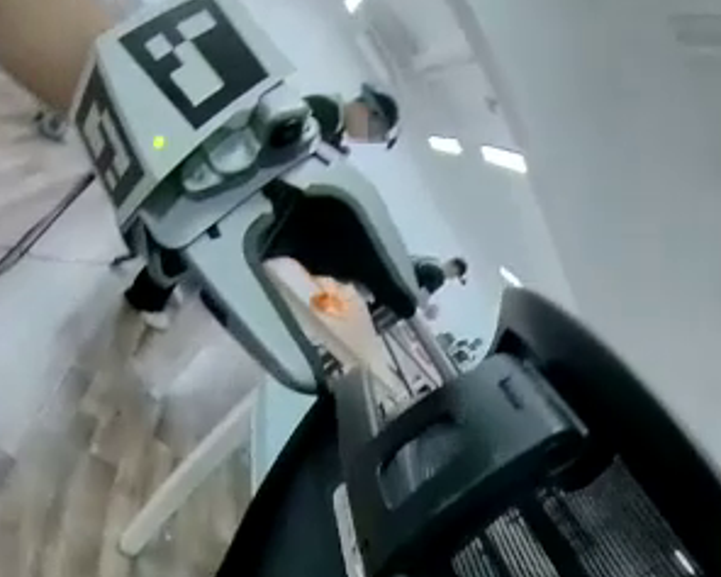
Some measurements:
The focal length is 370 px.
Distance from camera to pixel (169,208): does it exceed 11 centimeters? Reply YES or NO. YES
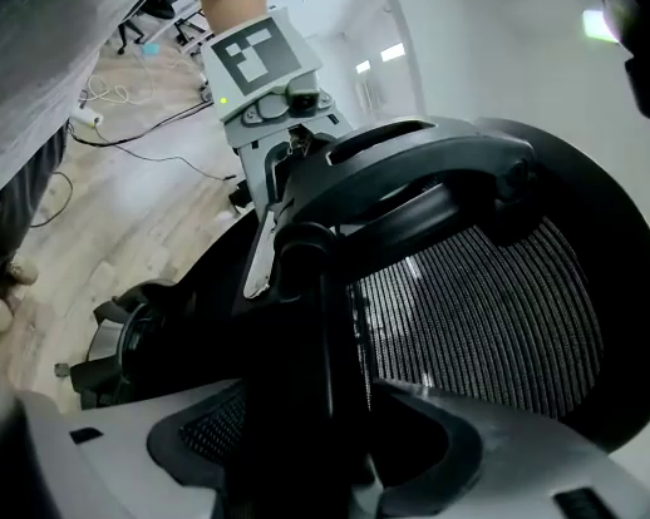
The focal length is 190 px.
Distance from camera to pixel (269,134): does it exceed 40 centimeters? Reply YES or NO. NO
